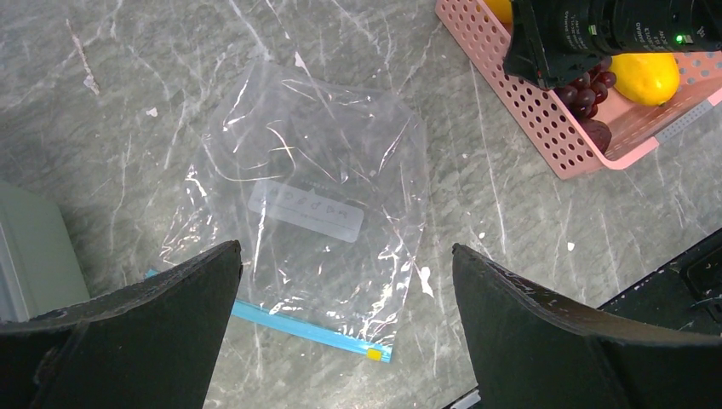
point (143,371) depth value: 8.3 cm
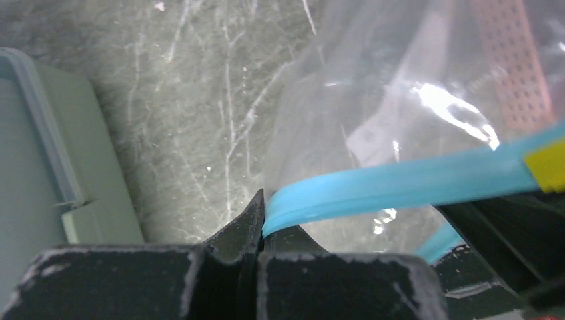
point (416,51) depth value: 36.4 cm
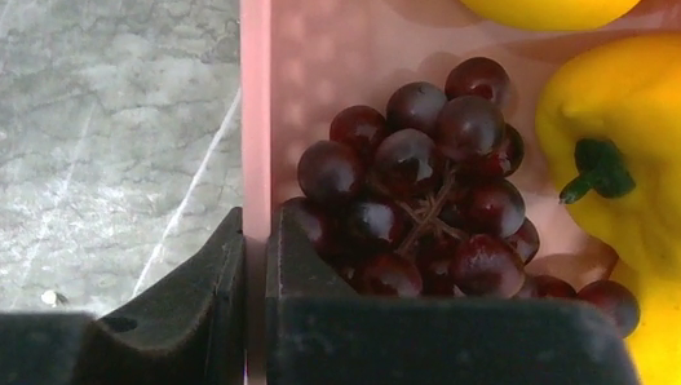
point (215,56) depth value: 18.4 cm
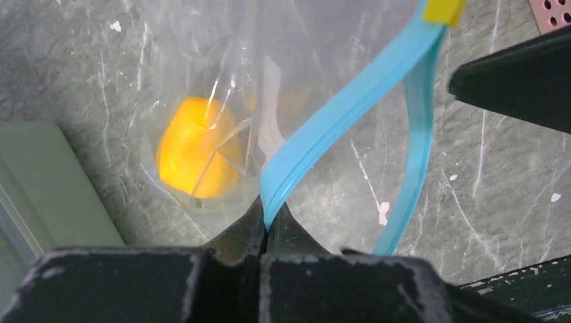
point (45,66) depth value: 33.2 cm
